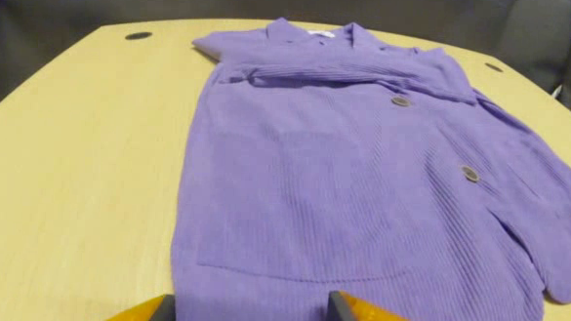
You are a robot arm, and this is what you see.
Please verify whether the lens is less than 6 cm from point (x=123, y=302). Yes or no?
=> No.
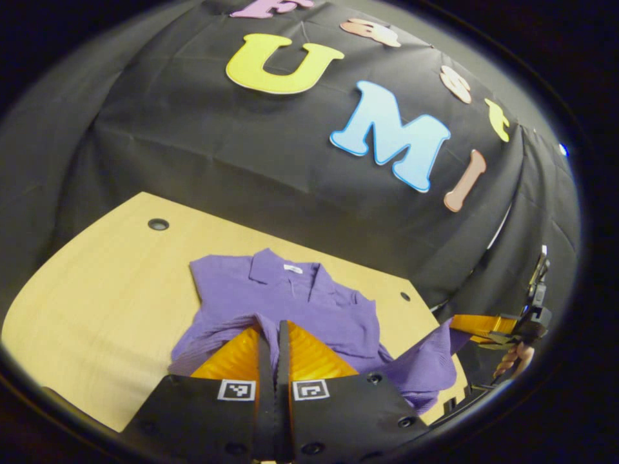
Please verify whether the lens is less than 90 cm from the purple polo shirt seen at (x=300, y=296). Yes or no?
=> Yes.
